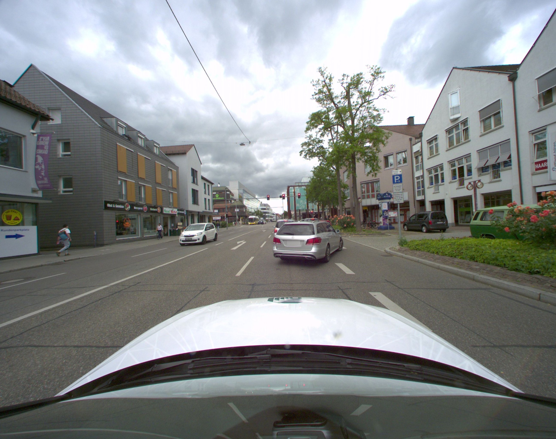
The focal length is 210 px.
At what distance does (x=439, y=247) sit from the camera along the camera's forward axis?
720cm

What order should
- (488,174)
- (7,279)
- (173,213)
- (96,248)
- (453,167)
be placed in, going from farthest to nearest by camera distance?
(173,213)
(453,167)
(488,174)
(96,248)
(7,279)

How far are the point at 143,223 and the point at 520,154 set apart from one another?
31.8 meters

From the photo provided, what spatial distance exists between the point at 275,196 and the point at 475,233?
110ft

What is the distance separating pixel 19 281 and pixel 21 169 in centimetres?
937

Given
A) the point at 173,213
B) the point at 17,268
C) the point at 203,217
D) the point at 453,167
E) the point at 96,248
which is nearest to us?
the point at 17,268

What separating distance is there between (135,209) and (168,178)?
7208 millimetres

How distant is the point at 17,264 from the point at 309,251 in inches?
496

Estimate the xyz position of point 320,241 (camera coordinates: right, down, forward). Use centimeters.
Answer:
(126, 75, 673)

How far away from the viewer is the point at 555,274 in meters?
4.05

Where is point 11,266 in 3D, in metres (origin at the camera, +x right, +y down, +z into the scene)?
(-10.97, 1.95, 8.44)

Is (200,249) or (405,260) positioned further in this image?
(200,249)

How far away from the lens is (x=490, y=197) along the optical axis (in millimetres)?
20466

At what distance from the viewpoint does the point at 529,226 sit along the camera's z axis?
17.3ft

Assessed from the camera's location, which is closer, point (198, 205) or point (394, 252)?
point (394, 252)

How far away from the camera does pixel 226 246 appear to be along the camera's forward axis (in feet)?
40.8

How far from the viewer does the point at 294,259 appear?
7.60 metres

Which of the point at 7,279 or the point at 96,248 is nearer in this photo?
the point at 7,279

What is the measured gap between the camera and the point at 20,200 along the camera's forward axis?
10605 millimetres

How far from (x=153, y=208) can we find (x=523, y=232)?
2548 cm

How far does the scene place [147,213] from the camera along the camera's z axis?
820 inches

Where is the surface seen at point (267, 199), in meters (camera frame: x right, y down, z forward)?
(-2.80, -3.59, 41.30)

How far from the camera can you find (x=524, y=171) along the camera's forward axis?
1512cm
